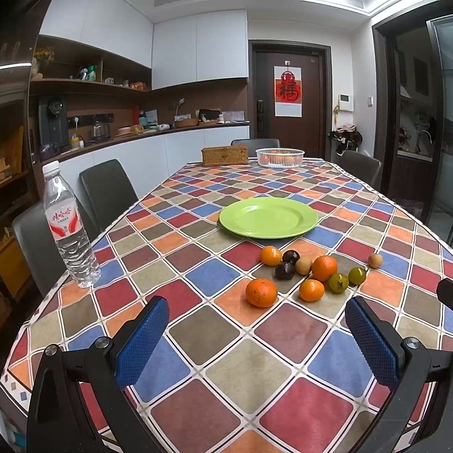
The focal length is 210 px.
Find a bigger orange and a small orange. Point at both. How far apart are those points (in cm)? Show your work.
Bigger orange: pixel (324, 267), depth ≈ 29.3 cm
Small orange: pixel (311, 290), depth ≈ 26.7 cm
Offset in the image plane ≈ 3.6 cm
Depth offset = 29.3 − 26.7 = 2.6 cm
Straight-line distance = √(offset in the image plane² + depth offset²) = √(3.6² + 2.6²) = 4.4 cm
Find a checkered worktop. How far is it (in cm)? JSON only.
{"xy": [224, 369], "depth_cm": 19.2}
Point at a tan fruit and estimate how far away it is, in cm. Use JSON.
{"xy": [304, 266], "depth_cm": 31.5}
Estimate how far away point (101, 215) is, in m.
0.884
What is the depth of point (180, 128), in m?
1.918
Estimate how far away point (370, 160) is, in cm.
81.0
